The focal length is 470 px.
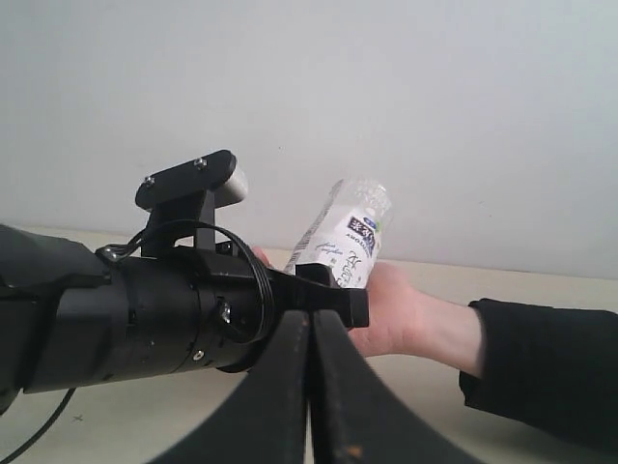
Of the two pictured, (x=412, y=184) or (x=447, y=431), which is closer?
(x=447, y=431)

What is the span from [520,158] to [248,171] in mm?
377

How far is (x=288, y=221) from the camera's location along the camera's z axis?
28.82 inches

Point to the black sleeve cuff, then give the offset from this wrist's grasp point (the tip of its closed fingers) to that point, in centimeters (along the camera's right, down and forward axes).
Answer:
(542, 357), offset (16.0, 6.6, 20.7)

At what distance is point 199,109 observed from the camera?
0.696 meters

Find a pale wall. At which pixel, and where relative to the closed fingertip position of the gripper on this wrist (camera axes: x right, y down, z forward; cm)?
[387, 97], offset (10.6, -18.4, 50.7)

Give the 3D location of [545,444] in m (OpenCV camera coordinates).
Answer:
(0.197, 0.191, 0.398)

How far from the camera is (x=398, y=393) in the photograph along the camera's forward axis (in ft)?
1.481

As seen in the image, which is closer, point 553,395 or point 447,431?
point 553,395

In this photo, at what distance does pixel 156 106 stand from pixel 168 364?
1.866ft

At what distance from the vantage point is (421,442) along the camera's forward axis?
6.5cm

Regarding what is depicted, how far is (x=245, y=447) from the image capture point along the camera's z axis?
0.208ft

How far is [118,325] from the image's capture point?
0.188m

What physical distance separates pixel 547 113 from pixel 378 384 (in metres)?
0.601

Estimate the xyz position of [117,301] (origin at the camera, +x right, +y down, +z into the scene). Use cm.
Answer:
(-7.6, 3.5, 19.1)

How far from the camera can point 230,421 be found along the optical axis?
7.0 cm

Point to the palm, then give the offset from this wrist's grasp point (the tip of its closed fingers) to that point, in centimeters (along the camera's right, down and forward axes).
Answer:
[401, 310], offset (6.8, 3.8, 22.2)

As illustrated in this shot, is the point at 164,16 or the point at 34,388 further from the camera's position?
the point at 164,16

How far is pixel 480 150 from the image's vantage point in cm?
62.6

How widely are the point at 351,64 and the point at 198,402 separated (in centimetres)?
44.0
